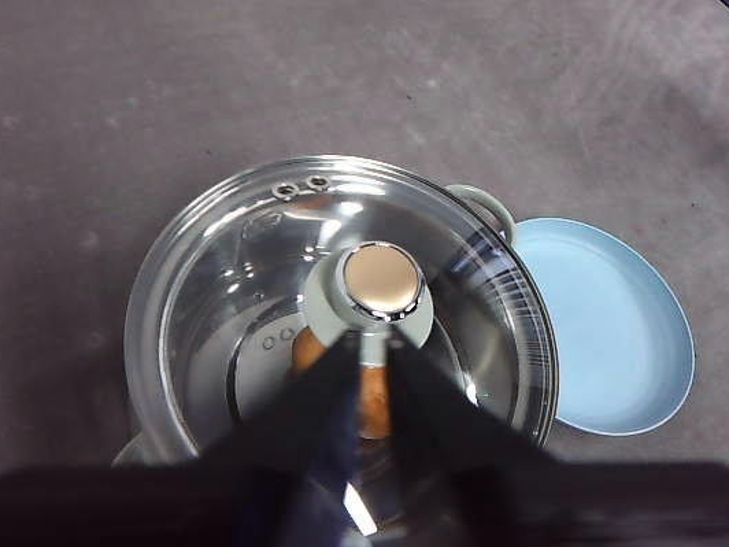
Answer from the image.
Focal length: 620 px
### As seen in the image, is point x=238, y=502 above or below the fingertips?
below

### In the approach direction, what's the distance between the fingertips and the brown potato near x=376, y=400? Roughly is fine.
16 centimeters

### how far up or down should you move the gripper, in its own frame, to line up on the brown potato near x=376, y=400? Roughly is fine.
down by 13 centimeters

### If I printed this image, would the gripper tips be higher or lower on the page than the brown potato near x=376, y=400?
higher

